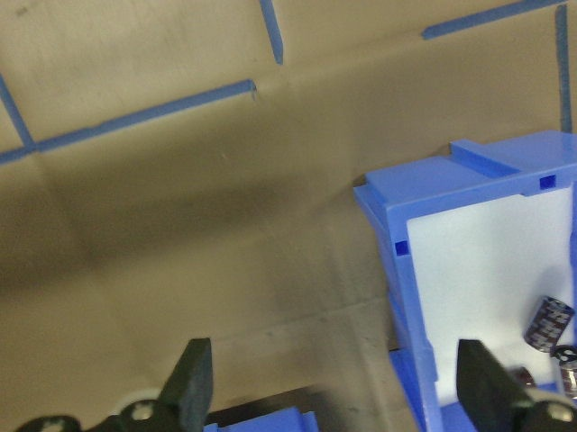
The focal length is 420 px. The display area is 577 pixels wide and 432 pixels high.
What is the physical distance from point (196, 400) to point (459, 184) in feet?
0.79

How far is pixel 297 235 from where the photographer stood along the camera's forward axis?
1.352 ft

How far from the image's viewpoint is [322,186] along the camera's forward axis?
397 millimetres

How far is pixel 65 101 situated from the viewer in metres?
0.36

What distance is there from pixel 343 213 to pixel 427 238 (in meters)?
0.09

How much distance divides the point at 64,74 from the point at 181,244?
0.18 m

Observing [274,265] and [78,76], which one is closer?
[78,76]

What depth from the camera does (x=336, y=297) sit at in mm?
435

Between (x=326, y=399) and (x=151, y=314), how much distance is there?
0.715ft

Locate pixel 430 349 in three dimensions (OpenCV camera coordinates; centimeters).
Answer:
(10.2, 9.9, 30.8)

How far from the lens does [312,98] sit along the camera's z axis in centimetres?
37.1

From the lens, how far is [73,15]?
0.34 meters

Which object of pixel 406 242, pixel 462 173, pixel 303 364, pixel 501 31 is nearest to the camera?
pixel 406 242

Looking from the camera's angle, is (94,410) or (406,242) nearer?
(406,242)

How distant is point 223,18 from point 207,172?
0.436 ft

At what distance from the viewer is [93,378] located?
17.95 inches

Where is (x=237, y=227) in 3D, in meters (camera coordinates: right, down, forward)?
(-0.054, 0.011, 0.407)

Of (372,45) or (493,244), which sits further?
(493,244)

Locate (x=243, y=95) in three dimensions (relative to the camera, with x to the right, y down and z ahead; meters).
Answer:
(-0.043, -0.107, 0.369)

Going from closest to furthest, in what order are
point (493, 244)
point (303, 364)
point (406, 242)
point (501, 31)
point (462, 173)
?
1. point (406, 242)
2. point (462, 173)
3. point (501, 31)
4. point (493, 244)
5. point (303, 364)

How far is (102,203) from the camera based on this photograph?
1.298ft

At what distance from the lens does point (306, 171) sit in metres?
0.39

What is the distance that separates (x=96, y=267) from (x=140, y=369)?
4.94 inches
